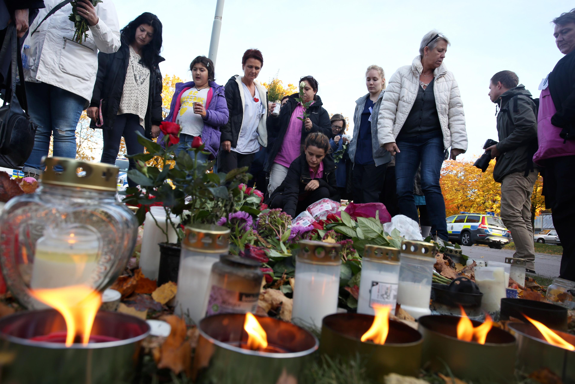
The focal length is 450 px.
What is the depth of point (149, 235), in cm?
101.2
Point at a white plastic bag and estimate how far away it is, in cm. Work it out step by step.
Position in the image: (404, 227)
Endpoints: (386, 223), (422, 238)
Span in the image = √((422 − 386)² + (238 − 223)²) = 39 px
Actual span ≈ 13.9 cm
Depth = focal length × actual span ÷ span in the image = 450 × 13.9 ÷ 39 = 160.4 cm
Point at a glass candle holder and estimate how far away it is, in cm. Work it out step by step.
Position in the image: (198, 266)
Endpoints: (186, 314), (210, 224)
Span in the image = √((210 − 186)² + (314 − 224)²) = 93 px
Actual span ≈ 16.3 cm
Depth = focal length × actual span ÷ span in the image = 450 × 16.3 ÷ 93 = 78.9 cm
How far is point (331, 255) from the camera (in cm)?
80.0
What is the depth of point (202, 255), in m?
0.80
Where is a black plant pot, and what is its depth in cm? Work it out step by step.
Position in the image: (168, 262)
Endpoints: (164, 283), (171, 243)
Span in the image = √((171 − 164)² + (283 − 243)²) = 41 px
Actual span ≈ 8.1 cm
Depth = focal length × actual span ÷ span in the image = 450 × 8.1 ÷ 41 = 88.9 cm
